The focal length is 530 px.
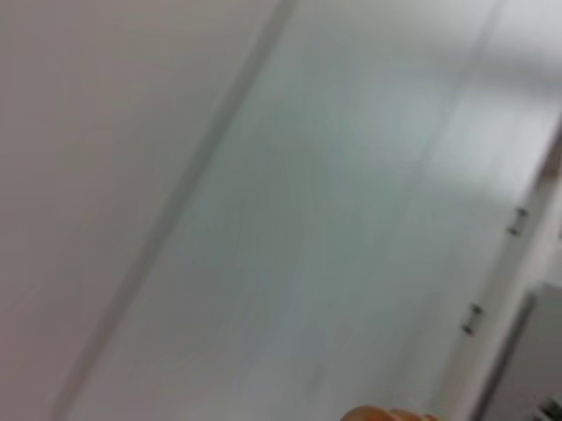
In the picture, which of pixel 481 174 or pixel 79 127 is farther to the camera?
pixel 481 174

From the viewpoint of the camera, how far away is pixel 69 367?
0.314 m

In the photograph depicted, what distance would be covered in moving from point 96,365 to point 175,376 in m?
0.079

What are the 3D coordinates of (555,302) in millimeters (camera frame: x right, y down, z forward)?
(699, 224, 1348)

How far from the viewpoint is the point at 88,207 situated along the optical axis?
30.1cm

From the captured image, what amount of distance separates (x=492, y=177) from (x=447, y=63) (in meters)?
0.245

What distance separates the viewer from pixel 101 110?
293mm

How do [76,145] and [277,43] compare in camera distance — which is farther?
[277,43]

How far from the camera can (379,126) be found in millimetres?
504

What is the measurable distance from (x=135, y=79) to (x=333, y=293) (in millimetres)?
302

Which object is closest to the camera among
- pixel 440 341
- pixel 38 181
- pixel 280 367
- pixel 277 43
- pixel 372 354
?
pixel 38 181

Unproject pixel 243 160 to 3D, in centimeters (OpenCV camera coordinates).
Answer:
(-2.2, -3.7, 38.2)

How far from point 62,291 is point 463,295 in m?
0.634

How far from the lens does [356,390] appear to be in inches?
24.53

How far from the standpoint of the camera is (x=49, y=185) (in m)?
0.282

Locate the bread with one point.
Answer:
(386, 414)

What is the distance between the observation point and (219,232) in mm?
384

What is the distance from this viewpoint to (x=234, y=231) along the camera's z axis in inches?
15.54
